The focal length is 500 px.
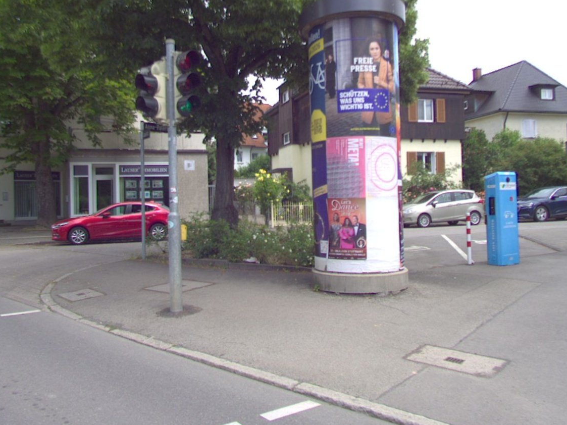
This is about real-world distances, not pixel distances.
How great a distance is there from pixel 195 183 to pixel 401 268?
1741 cm

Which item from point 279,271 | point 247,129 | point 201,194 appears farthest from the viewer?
point 201,194

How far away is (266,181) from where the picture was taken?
75.0ft

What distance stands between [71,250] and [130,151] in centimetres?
693

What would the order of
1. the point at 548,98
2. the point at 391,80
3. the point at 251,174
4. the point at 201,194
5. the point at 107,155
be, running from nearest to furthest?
the point at 391,80, the point at 107,155, the point at 201,194, the point at 548,98, the point at 251,174

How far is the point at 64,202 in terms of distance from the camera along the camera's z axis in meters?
24.7

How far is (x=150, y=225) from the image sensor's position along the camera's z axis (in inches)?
699

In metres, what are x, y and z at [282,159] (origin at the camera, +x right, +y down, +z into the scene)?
(-0.06, -3.15, 30.89)

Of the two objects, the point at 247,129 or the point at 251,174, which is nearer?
the point at 247,129

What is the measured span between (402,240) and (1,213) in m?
23.0

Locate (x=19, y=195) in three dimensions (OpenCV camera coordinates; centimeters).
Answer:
(-1622, -100, 3038)

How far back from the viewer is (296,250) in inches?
490

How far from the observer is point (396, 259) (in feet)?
23.8

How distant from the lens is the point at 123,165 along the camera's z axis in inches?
889

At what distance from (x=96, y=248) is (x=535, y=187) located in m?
22.5

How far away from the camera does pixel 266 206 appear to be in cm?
2291

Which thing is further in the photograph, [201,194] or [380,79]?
[201,194]

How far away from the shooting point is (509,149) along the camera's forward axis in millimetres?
30014

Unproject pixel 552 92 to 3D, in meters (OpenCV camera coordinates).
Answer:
(20.61, -8.98, 39.07)

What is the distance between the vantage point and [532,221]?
893 inches

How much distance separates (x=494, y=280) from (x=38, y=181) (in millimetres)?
23763

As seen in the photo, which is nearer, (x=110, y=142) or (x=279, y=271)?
(x=279, y=271)

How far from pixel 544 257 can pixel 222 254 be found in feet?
25.7
